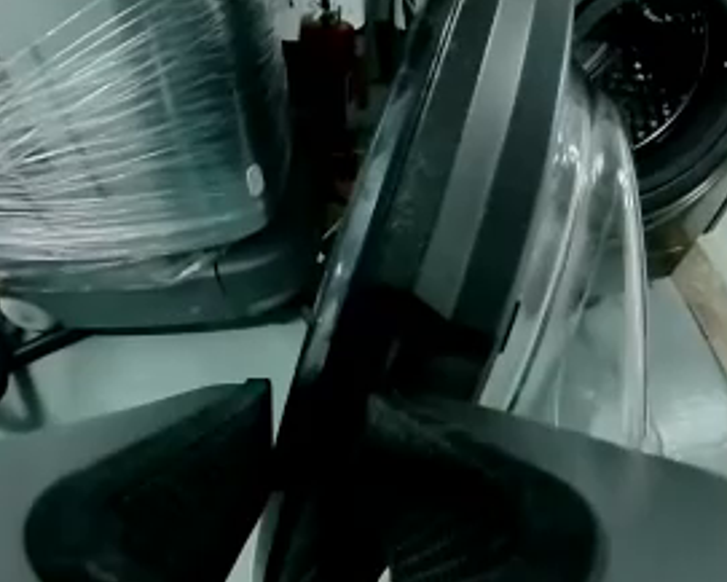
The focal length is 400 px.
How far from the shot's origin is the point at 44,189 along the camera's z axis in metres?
0.444

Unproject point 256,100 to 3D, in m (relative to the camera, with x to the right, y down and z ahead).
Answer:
(-0.146, -0.258, 0.499)

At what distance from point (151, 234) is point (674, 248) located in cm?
97.6

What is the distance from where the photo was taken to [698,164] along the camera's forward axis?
0.570 m

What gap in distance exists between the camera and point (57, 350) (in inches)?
28.97

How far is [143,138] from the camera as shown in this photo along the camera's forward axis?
431mm

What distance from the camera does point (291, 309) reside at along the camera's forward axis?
80.9 cm

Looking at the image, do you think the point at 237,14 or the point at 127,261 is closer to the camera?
the point at 237,14

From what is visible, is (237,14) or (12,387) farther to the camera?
(12,387)

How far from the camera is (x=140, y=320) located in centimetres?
71.1

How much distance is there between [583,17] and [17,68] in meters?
0.656

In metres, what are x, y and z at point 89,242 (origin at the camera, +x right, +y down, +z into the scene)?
(-0.412, -0.057, 0.535)

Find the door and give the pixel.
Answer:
(457, 170)

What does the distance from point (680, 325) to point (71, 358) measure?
130.1 centimetres

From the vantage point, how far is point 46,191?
44.7 centimetres

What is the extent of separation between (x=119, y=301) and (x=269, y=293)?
274 millimetres

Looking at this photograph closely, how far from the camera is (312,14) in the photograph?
0.762 m

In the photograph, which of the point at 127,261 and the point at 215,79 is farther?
the point at 127,261
